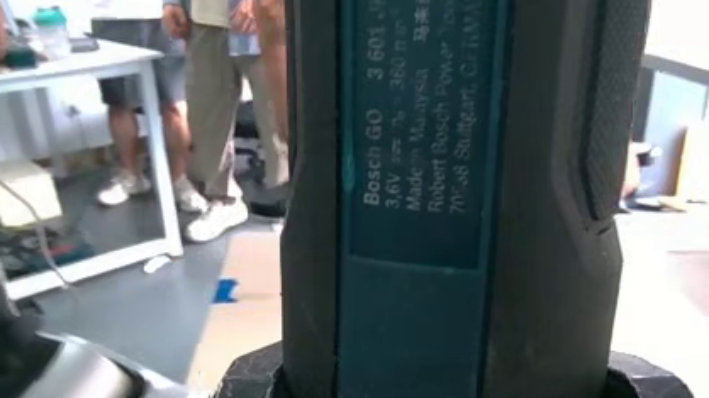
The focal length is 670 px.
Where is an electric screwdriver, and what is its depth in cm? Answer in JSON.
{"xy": [468, 17], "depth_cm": 5.8}
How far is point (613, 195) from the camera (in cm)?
6.5
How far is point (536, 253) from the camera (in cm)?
6.3
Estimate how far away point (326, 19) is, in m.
0.061
